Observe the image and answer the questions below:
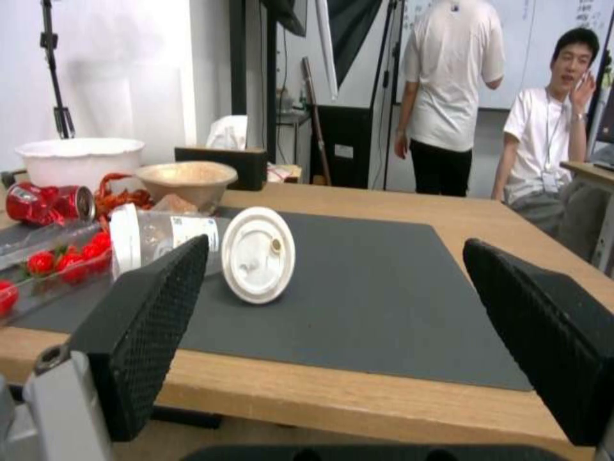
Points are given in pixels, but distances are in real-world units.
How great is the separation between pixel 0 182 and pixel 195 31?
54.1 centimetres

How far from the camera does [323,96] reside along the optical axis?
2.65 m

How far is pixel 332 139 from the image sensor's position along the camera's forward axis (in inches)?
109.05

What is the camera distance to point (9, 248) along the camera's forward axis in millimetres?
450

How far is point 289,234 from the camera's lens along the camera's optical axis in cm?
35.6

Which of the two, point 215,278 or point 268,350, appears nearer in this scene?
point 268,350

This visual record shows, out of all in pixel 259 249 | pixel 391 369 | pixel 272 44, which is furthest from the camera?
pixel 272 44

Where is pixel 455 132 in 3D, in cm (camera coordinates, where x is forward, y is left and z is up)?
(171.3, -81.0, 41.4)

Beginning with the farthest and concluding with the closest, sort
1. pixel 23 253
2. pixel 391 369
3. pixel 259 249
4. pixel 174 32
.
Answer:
pixel 174 32 > pixel 23 253 > pixel 259 249 > pixel 391 369

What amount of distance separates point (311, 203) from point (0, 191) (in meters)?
0.69

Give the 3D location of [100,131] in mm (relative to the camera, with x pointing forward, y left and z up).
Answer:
(895, 603, 220)

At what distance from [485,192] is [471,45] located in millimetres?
1568

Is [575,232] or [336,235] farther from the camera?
[575,232]

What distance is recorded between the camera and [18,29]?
0.85m

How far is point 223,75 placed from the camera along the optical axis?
995 millimetres

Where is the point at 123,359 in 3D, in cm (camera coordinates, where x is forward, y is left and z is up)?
(6.3, 3.8, -1.9)

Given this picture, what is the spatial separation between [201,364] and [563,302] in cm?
27.2

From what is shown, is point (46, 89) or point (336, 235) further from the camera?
point (46, 89)

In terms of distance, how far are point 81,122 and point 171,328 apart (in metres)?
1.05

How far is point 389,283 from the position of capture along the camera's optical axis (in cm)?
41.4

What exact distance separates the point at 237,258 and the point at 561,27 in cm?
278.7

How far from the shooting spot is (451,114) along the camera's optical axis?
1.70 meters

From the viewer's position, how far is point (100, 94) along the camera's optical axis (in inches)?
34.15
